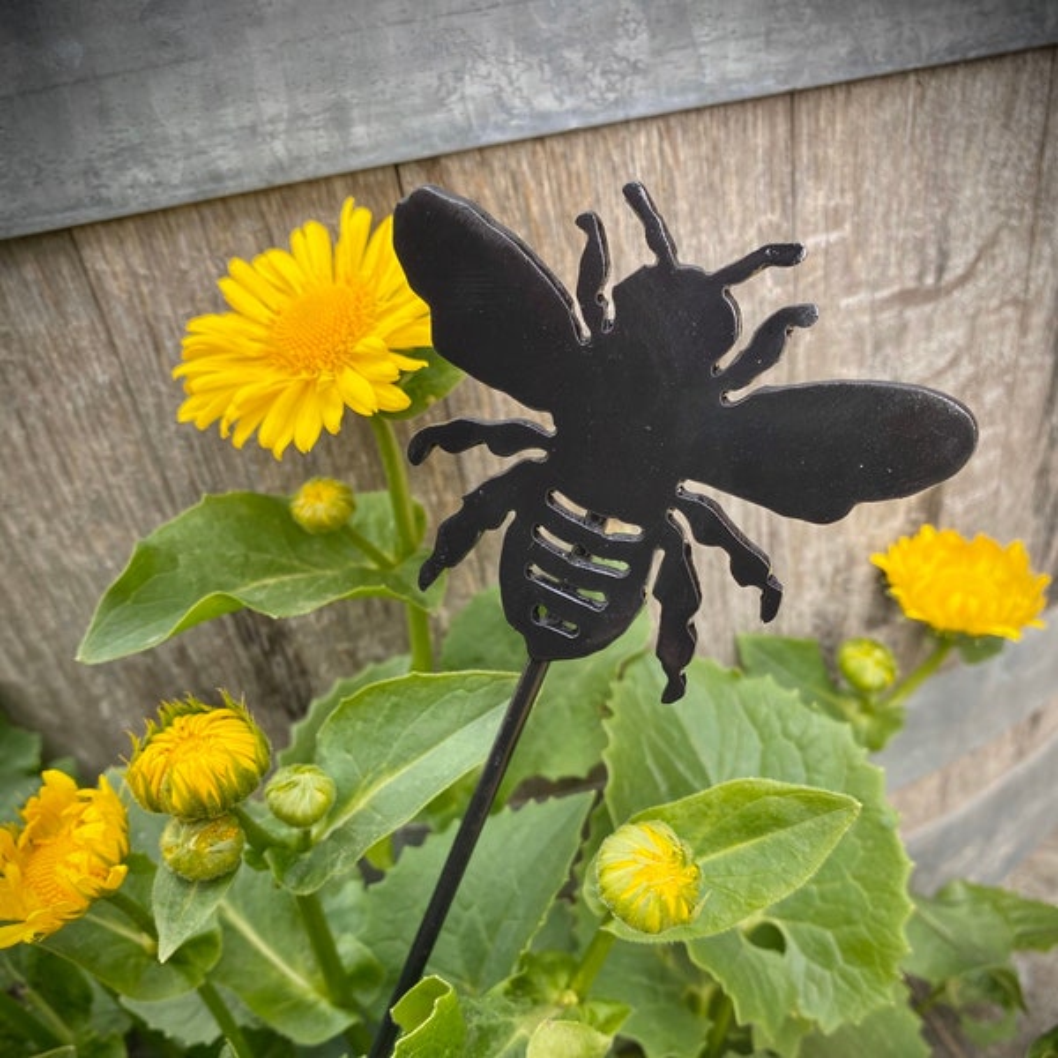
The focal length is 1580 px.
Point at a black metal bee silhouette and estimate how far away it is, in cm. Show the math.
Location: (642, 422)
Opposite edges: (436, 342), (917, 491)
Size in the image = sqrt((917 - 436)^2 + (491 - 342)^2) = 504 px
True size: about 10.3 cm
Depth = focal length * true size / size in the image = 1580 * 10.3 / 504 = 32.3 cm
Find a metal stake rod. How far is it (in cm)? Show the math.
Location: (464, 845)
Opposite edges: (376, 1057), (538, 662)
Size in the image = sqrt((538 - 376)^2 + (1057 - 662)^2) = 427 px
True size: about 9.8 cm
Depth = focal length * true size / size in the image = 1580 * 9.8 / 427 = 36.3 cm
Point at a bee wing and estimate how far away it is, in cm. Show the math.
Location: (834, 445)
Opposite edges: (700, 455), (976, 434)
Size in the image = sqrt((976 - 700)^2 + (455 - 434)^2) = 277 px
True size: about 5.5 cm
Depth = focal length * true size / size in the image = 1580 * 5.5 / 277 = 31.4 cm
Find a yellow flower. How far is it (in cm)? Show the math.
Location: (305, 337)
Opposite edges: (182, 422), (399, 263)
Size in the image = sqrt((399 - 182)^2 + (422 - 263)^2) = 269 px
True size: about 6.2 cm
Depth = focal length * true size / size in the image = 1580 * 6.2 / 269 = 36.4 cm
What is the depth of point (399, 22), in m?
0.356
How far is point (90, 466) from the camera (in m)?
0.417
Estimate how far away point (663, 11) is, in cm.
36.2
